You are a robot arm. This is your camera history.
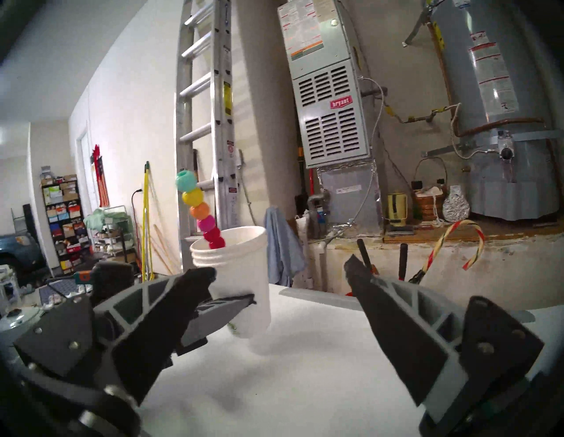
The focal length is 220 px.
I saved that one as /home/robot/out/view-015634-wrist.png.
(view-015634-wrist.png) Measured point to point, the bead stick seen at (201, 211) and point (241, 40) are one hundred fifty-five centimetres apart.
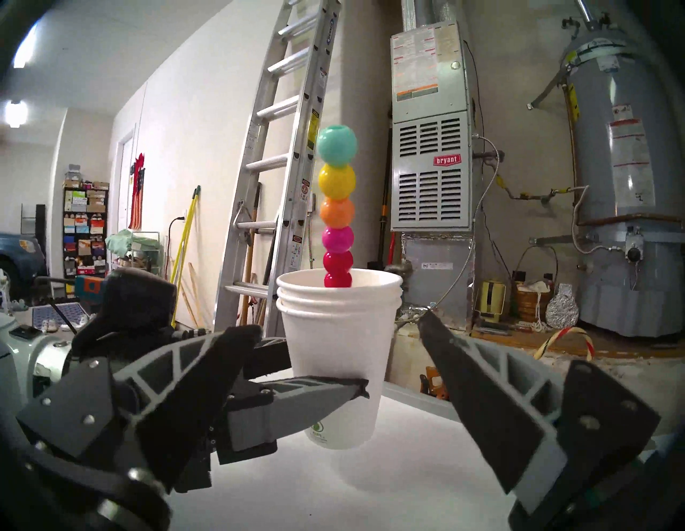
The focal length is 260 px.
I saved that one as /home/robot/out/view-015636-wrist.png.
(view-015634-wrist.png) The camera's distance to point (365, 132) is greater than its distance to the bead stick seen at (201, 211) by eighty-five centimetres.
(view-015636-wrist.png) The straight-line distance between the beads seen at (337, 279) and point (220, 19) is three hundred six centimetres.
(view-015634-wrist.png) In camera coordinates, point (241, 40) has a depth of one hundred twenty-five centimetres.
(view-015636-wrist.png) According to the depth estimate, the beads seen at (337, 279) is fifteen centimetres from the camera.
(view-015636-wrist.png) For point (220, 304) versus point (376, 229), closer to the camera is point (220, 304).
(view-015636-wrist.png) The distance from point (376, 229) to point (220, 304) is one hundred six centimetres.
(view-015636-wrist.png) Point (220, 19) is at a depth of one hundred ninety-five centimetres.
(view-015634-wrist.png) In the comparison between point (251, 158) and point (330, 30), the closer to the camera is point (330, 30).
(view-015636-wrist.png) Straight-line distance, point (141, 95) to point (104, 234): two hundred thirteen centimetres.
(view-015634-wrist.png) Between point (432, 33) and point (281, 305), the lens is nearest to point (281, 305).
